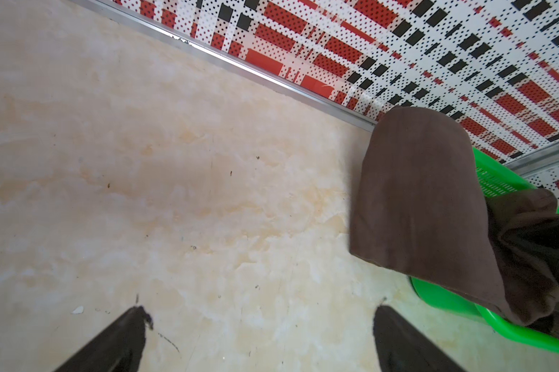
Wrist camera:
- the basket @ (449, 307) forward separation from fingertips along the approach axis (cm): 15.3
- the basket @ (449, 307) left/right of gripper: right
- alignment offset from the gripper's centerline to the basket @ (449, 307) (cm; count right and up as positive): 25.6, -19.4
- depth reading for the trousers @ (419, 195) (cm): 31.4
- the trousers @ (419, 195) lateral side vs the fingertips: right
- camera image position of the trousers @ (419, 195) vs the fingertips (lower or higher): higher
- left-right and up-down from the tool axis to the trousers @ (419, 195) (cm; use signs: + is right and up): 21.2, -6.6
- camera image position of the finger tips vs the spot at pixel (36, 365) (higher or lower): higher
